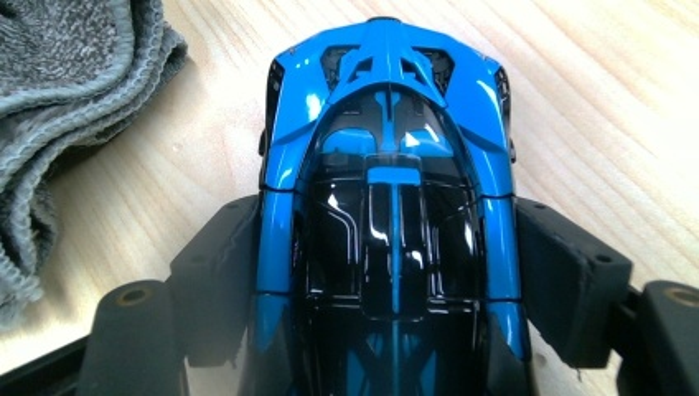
Would you say pixel [225, 134] lies more than 52 mm from where the camera is? Write 1 for yes and 0 for no.
1
Which would the camera see as farther away: the car near [388, 165] or the towel near [66, 99]?
The towel
Quick one: depth of pixel [131, 243]?
~113 mm
please estimate depth for pixel [645, 207]
~110 mm
Is the gap between the camera and pixel [622, 230] smaller than 55 mm? Write 1 for yes and 0 for no.
0
Hey, which is nearer the camera, pixel [50, 347] or pixel [294, 324]?
Pixel [294, 324]
Depth of pixel [503, 114] from the viewer?
~86 mm
